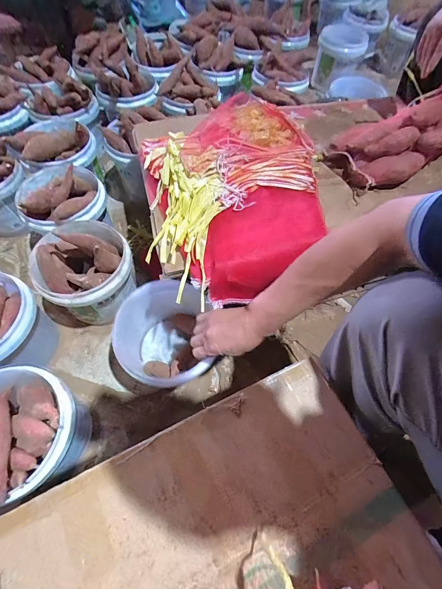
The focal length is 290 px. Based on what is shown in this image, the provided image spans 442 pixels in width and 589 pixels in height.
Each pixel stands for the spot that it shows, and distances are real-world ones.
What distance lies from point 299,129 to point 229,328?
1.723ft

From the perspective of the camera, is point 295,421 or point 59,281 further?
point 59,281

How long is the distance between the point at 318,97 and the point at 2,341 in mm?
1753

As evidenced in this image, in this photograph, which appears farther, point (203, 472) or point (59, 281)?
point (59, 281)

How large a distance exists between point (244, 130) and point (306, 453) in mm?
621

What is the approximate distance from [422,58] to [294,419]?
836 millimetres

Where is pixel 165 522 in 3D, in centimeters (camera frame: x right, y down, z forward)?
(-6.3, 25.6, 32.5)

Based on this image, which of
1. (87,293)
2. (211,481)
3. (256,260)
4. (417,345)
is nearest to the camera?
(417,345)

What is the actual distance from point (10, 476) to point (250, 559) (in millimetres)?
384

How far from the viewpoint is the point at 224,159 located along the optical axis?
58.8 centimetres

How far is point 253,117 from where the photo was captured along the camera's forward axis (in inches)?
25.88

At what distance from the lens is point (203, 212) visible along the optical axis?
54.1cm

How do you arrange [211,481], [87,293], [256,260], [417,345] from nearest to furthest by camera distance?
[417,345]
[211,481]
[256,260]
[87,293]

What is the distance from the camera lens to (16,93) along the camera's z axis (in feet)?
3.17

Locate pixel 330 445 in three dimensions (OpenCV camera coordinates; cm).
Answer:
(13.7, 19.1, 36.5)

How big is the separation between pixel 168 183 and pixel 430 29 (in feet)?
2.17

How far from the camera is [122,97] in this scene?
96.7 cm

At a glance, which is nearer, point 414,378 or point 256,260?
point 414,378

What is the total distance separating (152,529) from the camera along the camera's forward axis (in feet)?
1.05

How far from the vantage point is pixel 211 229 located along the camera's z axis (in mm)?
528

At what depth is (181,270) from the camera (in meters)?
0.50

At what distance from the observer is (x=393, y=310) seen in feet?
0.97

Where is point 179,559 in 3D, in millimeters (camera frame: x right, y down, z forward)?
(-45, 285, 312)
